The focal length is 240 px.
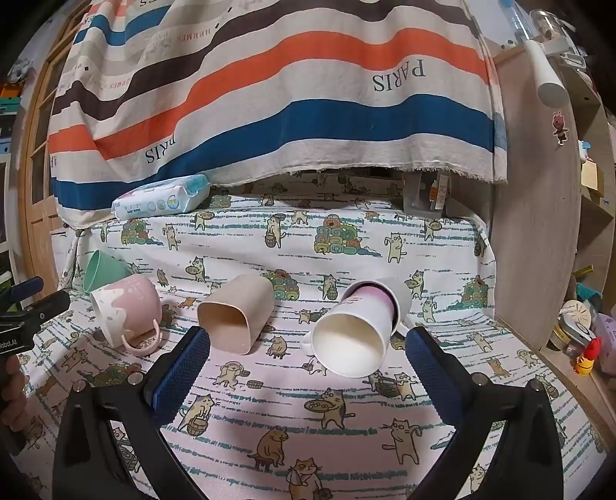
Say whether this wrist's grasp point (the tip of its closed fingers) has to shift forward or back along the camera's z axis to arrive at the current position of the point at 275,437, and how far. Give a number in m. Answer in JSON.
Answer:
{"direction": "forward", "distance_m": 0.024}

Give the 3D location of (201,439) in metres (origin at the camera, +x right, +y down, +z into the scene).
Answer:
(-0.089, 0.150, 0.141)

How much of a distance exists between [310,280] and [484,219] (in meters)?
0.37

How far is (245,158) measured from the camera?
39.5 centimetres

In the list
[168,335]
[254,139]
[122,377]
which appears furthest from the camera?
[254,139]

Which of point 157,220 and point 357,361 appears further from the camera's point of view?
point 157,220

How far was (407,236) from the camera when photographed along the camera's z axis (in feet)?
1.22

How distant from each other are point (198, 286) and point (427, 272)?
42.2 cm

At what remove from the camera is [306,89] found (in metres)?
0.29

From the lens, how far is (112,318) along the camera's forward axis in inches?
8.11

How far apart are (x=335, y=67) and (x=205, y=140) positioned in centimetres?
27.9

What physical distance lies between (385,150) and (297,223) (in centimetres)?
19.8

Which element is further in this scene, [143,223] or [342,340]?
[143,223]

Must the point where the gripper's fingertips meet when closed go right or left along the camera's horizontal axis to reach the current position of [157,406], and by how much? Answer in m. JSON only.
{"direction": "left", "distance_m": 0.051}

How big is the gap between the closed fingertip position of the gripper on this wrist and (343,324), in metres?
0.13

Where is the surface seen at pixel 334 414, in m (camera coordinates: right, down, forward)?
(0.024, 0.139, 0.180)

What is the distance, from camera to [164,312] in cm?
33.2

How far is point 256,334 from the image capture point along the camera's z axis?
271 mm

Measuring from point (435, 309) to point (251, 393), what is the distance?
348 millimetres

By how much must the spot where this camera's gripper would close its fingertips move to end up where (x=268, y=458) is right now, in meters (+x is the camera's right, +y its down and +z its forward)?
(-0.032, 0.116, 0.003)

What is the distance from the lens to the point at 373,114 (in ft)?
1.11

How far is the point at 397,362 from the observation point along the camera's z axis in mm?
250

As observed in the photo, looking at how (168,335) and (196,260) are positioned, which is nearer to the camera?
(168,335)

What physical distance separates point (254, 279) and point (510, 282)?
0.43 meters

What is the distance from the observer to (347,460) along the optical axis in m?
0.13

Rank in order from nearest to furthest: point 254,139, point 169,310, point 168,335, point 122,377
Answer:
point 122,377
point 168,335
point 169,310
point 254,139

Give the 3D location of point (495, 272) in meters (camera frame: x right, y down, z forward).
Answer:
(0.349, 0.023, 0.338)
